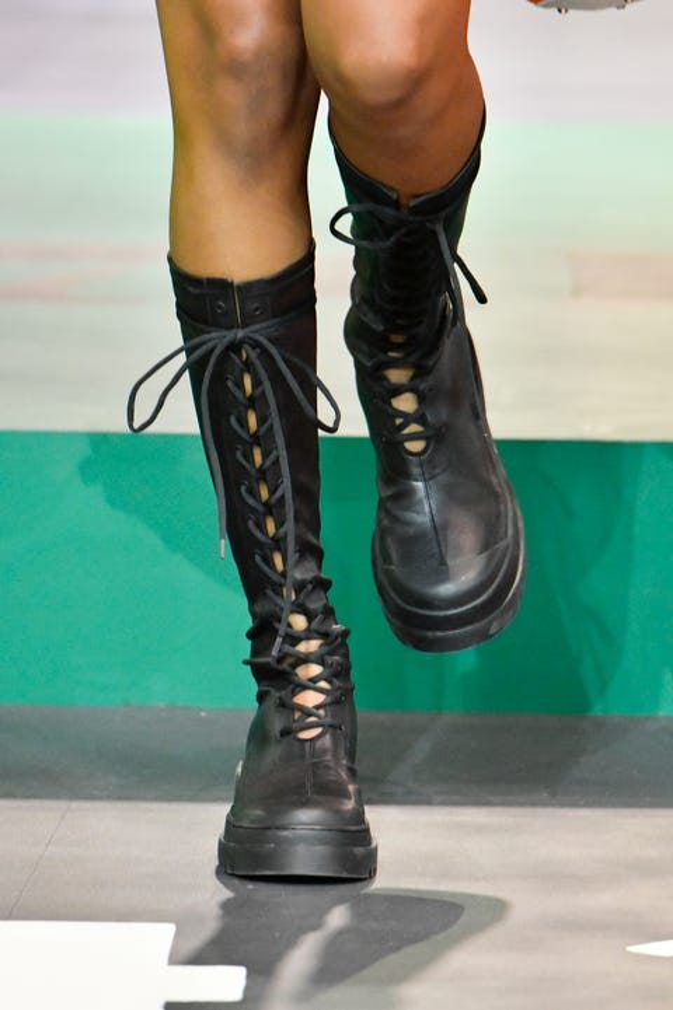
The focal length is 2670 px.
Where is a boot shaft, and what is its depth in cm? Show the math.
Location: (260, 434)
Edges: (243, 283), (272, 678)
Apparent size = sqrt((272 - 243)^2 + (678 - 283)^2) = 396 px
Real size: about 27.7 cm
Distance from the camera = focal length * real size / apparent size = 2670 * 27.7 / 396 = 186.8 cm
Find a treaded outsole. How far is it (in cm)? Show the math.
Location: (296, 852)
Edges: (218, 849), (376, 856)
Apparent size = sqrt((376 - 218)^2 + (856 - 849)^2) = 158 px
Real size: about 10.8 cm
Distance from the camera = focal length * real size / apparent size = 2670 * 10.8 / 158 = 182.5 cm
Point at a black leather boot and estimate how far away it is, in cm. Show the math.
Location: (276, 569)
Edges: (243, 283), (314, 876)
Apparent size = sqrt((314 - 243)^2 + (876 - 283)^2) = 597 px
Real size: about 41.6 cm
Distance from the camera = focal length * real size / apparent size = 2670 * 41.6 / 597 = 186.1 cm
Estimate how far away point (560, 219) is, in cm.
244.3
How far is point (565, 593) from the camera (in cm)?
229.2
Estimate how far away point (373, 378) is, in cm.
193.9
